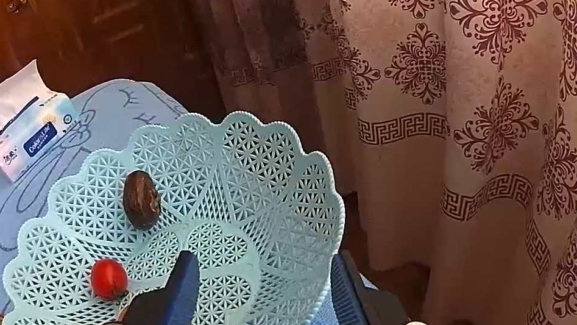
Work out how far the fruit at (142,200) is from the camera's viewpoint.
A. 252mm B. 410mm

A. 252mm

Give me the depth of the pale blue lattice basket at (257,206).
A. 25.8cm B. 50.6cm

A. 25.8cm

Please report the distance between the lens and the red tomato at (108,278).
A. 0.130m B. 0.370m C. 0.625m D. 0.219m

D. 0.219m

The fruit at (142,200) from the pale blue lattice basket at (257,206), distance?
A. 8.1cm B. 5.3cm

A. 8.1cm

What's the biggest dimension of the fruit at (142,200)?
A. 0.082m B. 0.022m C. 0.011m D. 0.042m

D. 0.042m

